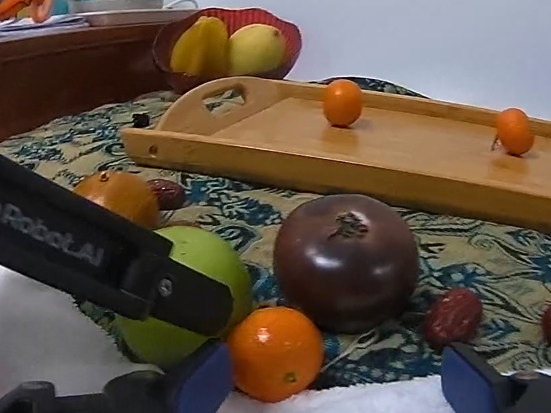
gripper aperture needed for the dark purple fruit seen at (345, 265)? About 64 mm, judging by the image.
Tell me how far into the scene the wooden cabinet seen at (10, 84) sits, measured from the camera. Estimated at 505 mm.
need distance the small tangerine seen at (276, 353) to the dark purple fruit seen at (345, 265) I get 51 mm.
